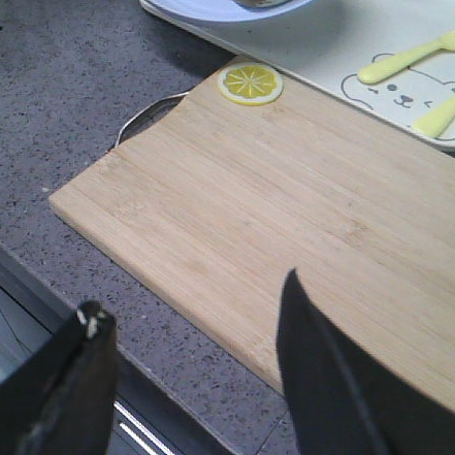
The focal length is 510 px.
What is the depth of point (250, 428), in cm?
28.9
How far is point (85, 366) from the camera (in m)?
0.084
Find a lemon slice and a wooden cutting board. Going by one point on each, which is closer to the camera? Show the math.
Lemon slice: pixel (252, 84), depth ≈ 45.3 cm
Wooden cutting board: pixel (229, 196), depth ≈ 37.5 cm
Compare the depths: 37.5 < 45.3
Closer to the camera: wooden cutting board
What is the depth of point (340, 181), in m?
0.387
